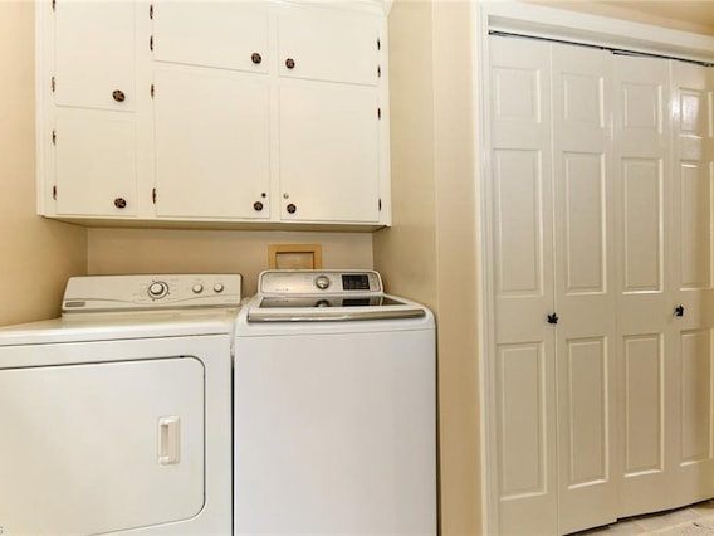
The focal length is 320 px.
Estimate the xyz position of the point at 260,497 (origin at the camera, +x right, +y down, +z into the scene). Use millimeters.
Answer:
(-334, 793, 1091)

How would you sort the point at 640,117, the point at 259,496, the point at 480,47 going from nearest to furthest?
the point at 259,496 < the point at 480,47 < the point at 640,117

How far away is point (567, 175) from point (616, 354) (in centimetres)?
85

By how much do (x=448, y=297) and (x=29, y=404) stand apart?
1430 mm

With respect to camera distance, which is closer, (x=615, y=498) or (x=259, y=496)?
(x=259, y=496)

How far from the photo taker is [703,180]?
1.64m

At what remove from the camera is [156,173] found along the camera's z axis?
1.47 meters

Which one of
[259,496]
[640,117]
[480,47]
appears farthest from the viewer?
[640,117]

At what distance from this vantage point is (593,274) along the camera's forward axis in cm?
147

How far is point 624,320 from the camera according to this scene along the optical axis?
59.4 inches

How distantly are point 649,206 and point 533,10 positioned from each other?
105cm

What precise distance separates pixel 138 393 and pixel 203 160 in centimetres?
105

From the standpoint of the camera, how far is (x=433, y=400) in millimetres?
1241

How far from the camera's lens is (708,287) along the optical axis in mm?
1643

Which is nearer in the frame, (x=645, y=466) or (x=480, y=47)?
(x=480, y=47)

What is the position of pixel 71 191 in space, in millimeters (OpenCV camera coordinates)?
(-1275, -339, 1389)

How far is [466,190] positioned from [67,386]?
1.55 metres

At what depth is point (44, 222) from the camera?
4.55 feet

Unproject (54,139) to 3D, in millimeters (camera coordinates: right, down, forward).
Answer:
(-1329, -566, 1368)

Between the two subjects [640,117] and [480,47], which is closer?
[480,47]

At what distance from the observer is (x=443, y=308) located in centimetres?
126

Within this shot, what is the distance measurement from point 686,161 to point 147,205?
2632mm

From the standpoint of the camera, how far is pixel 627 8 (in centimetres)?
146
